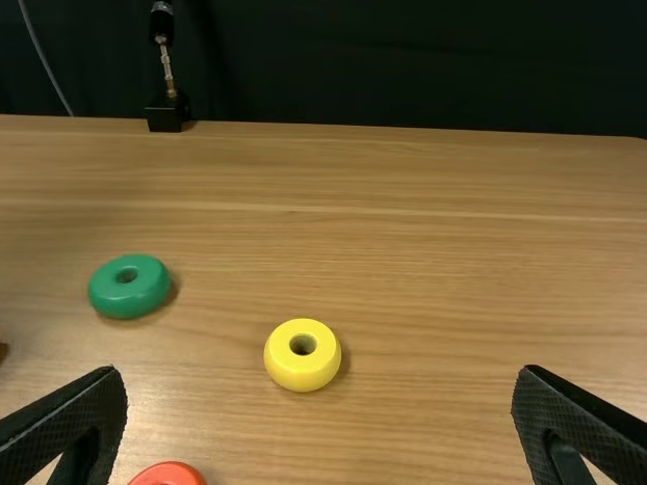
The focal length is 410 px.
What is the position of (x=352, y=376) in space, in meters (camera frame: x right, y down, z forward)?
(0.018, 0.086, 0.260)

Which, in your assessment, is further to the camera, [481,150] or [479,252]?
[481,150]

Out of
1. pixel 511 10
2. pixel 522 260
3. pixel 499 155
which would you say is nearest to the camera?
pixel 522 260

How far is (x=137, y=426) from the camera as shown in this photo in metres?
0.228

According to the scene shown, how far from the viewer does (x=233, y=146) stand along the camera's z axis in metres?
0.529

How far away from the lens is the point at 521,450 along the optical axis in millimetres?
225

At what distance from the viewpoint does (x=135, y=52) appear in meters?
0.640

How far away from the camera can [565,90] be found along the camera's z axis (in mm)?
619

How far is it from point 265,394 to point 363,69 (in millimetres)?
545

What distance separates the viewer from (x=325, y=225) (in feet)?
1.285

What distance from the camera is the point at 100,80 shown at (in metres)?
0.673

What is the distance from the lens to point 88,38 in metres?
0.636

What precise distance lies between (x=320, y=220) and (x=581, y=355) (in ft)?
0.785

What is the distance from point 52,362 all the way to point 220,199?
0.219m

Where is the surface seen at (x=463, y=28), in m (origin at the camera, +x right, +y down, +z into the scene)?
(0.204, -0.314, 0.588)

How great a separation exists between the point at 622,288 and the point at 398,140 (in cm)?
32.0

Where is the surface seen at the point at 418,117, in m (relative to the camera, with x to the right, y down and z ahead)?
(0.157, -0.206, 0.669)

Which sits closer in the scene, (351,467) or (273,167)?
(351,467)

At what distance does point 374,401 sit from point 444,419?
0.042 m

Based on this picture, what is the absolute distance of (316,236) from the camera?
0.379 m

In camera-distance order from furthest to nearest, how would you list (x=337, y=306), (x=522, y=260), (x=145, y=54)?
(x=145, y=54) > (x=522, y=260) > (x=337, y=306)

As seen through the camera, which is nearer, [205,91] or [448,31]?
[448,31]

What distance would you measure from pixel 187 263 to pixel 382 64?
1.513 feet
